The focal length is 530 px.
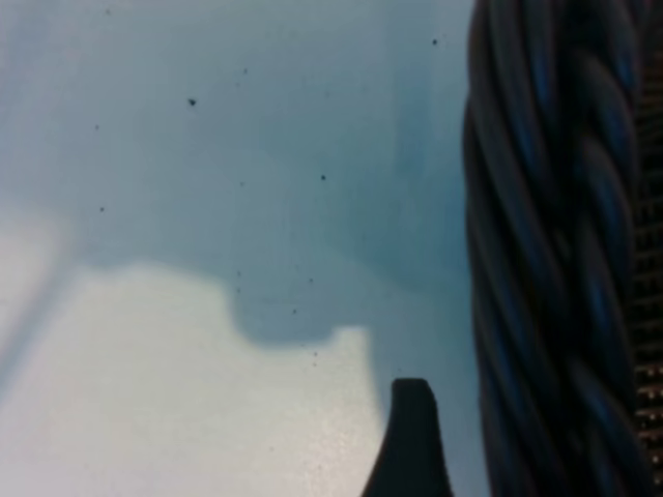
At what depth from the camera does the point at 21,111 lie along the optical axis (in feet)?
0.62

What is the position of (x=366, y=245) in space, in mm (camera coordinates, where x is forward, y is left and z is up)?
(198, -10, -4)

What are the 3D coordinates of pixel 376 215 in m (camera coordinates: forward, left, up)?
(0.197, -0.014, 0.007)

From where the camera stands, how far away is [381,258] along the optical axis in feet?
0.65

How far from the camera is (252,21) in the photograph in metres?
0.19

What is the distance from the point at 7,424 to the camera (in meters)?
0.20

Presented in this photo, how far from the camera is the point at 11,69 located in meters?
0.19

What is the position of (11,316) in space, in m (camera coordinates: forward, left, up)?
(0.195, 0.118, -0.030)

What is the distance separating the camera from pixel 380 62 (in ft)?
0.62

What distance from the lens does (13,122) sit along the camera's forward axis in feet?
0.62

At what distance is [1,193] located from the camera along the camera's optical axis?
191 millimetres

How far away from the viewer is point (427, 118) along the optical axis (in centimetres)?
19.4
